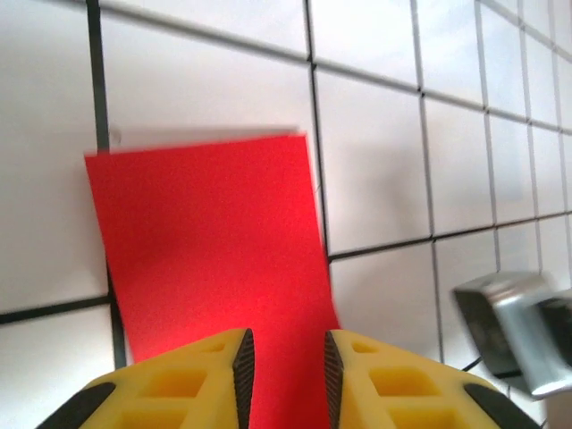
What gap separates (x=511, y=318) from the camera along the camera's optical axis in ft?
0.419

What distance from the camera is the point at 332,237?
0.183 m

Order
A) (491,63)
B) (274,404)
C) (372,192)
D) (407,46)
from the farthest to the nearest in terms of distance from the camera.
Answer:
1. (491,63)
2. (407,46)
3. (372,192)
4. (274,404)

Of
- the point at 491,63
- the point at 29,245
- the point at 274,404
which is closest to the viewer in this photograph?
the point at 29,245

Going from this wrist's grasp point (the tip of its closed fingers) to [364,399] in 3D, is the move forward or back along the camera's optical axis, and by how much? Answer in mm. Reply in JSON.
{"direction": "back", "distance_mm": 34}

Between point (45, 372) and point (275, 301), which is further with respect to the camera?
point (275, 301)

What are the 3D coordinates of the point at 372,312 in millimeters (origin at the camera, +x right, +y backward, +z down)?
(50, -199, 54)

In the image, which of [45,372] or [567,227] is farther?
[567,227]

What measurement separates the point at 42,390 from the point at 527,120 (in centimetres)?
44.3

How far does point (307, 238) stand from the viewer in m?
0.171

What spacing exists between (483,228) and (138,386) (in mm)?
293

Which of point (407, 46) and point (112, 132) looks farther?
point (407, 46)

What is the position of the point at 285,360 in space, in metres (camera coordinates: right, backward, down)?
(0.001, -0.161, 0.066)

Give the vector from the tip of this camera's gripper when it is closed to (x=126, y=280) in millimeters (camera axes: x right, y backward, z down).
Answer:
(-56, -27, -12)

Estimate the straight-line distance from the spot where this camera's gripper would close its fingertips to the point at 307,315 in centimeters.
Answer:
7.7

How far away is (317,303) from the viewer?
6.82 inches

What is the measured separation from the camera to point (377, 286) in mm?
203

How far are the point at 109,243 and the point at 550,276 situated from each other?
0.438 m

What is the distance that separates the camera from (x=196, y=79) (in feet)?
0.463

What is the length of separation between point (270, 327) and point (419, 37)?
0.715ft

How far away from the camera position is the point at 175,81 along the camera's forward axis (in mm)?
136

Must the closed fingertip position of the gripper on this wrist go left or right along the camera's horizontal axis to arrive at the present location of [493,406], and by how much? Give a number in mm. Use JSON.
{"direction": "right", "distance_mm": 34}

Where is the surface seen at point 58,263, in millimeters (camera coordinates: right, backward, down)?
(-71, -110, 15)

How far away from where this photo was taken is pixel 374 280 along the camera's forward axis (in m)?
0.201

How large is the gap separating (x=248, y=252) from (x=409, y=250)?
0.119 m

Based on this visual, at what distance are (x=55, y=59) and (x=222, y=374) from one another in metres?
0.111

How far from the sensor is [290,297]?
0.164 metres
